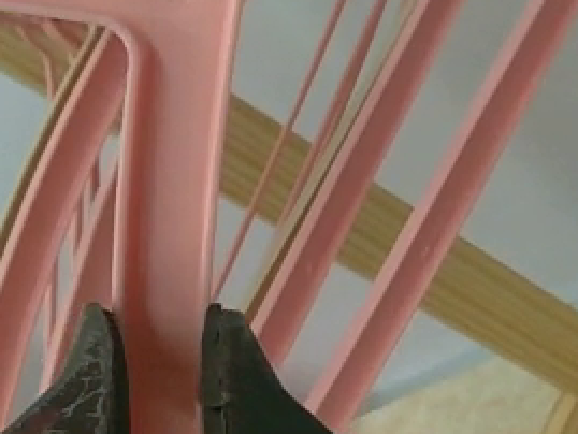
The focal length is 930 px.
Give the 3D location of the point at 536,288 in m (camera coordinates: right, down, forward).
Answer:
(0.147, 0.043, 0.575)

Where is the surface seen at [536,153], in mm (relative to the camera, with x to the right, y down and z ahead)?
(172, -45, 670)

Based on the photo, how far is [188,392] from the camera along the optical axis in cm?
13.2

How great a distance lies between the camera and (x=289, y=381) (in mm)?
888

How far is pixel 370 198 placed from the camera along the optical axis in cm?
51.3

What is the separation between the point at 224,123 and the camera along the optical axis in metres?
0.142

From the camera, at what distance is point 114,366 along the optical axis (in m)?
0.112

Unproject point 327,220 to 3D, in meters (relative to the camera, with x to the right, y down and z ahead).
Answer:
(0.013, 0.001, 0.339)

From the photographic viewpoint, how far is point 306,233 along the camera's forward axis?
1.105 feet

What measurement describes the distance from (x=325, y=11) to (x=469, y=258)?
183 mm

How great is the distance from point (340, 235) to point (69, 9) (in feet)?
0.713

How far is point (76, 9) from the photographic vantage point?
135mm

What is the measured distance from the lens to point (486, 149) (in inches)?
10.95

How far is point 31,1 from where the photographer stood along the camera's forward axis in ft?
0.439
